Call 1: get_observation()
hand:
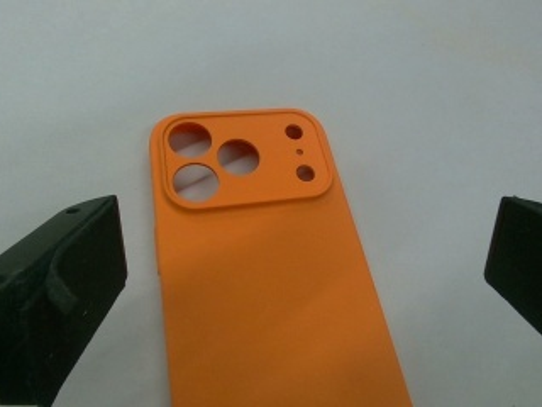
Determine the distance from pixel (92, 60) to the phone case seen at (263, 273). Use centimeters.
13.1

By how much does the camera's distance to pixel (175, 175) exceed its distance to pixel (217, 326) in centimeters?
3.1

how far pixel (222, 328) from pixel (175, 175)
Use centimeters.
6.5

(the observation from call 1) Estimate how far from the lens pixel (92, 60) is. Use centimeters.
17.3

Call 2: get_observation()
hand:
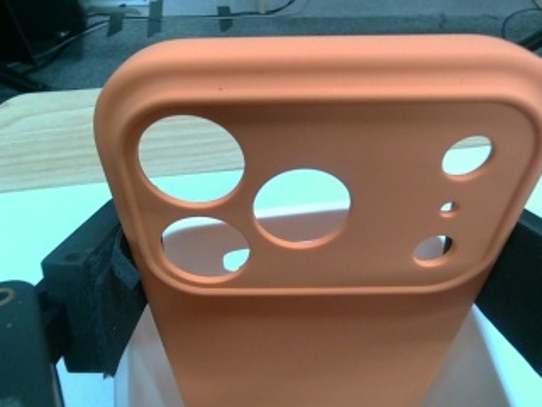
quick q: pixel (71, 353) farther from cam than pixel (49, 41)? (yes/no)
no

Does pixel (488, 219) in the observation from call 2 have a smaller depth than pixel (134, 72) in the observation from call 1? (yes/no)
yes

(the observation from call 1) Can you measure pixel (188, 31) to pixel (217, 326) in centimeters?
15.1

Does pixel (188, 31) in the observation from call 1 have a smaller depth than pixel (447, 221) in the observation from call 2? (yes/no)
no

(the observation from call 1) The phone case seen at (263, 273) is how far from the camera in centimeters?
13.2

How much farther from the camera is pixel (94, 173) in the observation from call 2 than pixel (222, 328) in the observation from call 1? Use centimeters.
12.8

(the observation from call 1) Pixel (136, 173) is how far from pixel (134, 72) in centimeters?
5.6

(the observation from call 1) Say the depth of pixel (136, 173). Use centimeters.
15.1

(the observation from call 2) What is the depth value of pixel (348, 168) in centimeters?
6.4

